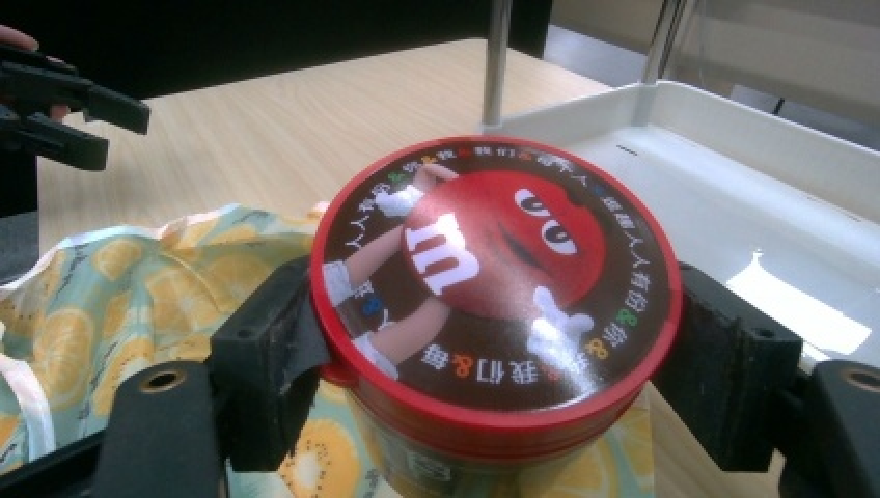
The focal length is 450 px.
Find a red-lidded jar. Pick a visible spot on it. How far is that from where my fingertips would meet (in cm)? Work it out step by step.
Where the fingertips would meet: at (475, 274), depth ≈ 11.2 cm
Red-lidded jar: at (497, 285), depth ≈ 7.8 cm
Forward = object depth - fingertip depth = 7.8 - 11.2 = -3.4 cm
Right of the fingertips ≈ 0.1 cm
Down from the fingertips ≈ 0.0 cm
Distance = √(forward² + right² + down²) = √((-3.4)² + 0.1² + 0.0²) = 3.4 cm
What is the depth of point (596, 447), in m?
0.134
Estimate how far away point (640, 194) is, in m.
0.311
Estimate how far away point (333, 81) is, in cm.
56.5
